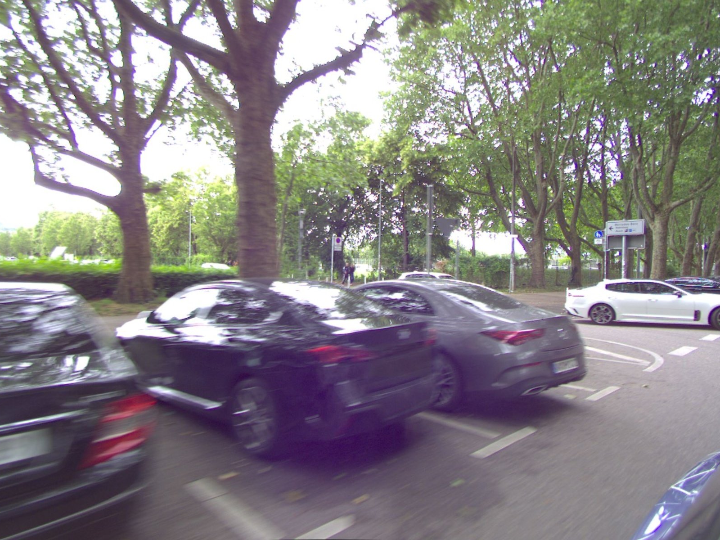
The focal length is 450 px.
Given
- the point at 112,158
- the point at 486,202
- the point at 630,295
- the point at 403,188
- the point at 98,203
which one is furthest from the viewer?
the point at 486,202

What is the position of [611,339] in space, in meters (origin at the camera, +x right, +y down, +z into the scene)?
(5.61, 1.49, 10.50)

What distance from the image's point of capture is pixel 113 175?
12664 mm

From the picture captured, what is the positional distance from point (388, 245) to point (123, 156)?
30.3m

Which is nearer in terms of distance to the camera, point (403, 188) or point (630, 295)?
point (630, 295)

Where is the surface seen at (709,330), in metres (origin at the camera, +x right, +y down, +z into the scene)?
(9.12, 1.51, 12.44)

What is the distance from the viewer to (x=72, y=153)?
473 inches

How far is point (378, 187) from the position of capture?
3986cm

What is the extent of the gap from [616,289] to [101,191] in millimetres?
15909

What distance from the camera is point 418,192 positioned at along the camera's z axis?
32828 millimetres

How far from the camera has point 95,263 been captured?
14845 millimetres

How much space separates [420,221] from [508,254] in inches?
321

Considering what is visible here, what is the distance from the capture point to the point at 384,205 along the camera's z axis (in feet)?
116

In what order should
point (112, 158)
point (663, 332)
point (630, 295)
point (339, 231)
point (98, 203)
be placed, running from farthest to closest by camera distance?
point (339, 231) > point (112, 158) > point (630, 295) > point (98, 203) > point (663, 332)

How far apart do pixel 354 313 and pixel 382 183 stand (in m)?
33.0

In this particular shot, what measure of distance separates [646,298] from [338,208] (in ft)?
77.6

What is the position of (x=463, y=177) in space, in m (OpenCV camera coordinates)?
(8.30, -7.20, 36.70)

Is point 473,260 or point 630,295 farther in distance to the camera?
point 473,260

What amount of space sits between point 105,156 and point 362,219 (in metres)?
24.1

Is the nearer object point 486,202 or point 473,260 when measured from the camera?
point 473,260

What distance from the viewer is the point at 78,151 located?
44.7 feet

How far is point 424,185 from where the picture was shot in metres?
33.2

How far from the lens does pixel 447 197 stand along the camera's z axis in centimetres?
3060
